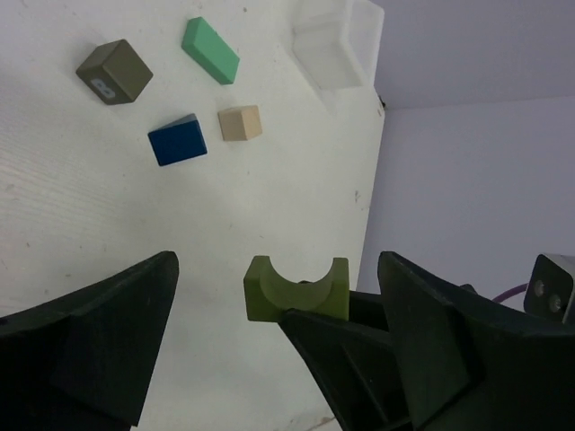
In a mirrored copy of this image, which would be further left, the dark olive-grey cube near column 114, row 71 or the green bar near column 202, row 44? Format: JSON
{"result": "the green bar"}
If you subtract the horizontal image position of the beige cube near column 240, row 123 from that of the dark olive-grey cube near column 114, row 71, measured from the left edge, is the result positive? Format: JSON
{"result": "no"}
